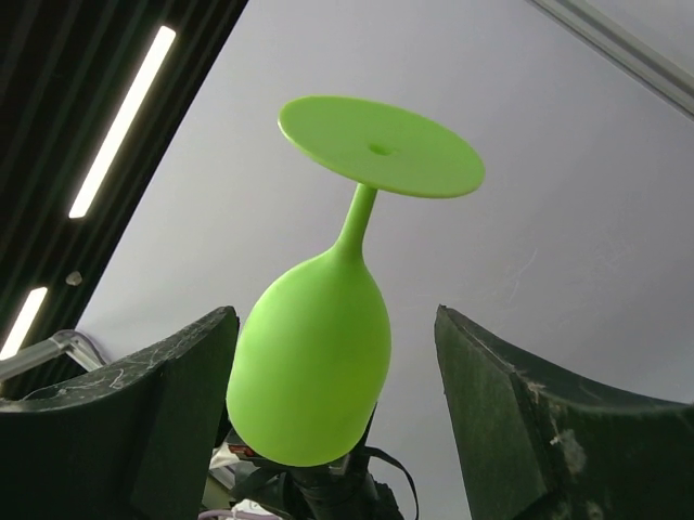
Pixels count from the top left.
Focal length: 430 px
Camera distance of the spot at (x=320, y=401)? -> approximately 0.19m
What's the camera depth reading for the spot at (x=39, y=82)? -> approximately 1.75m
At what distance from the camera does the spot at (x=68, y=94) appear? -> approximately 1.89m
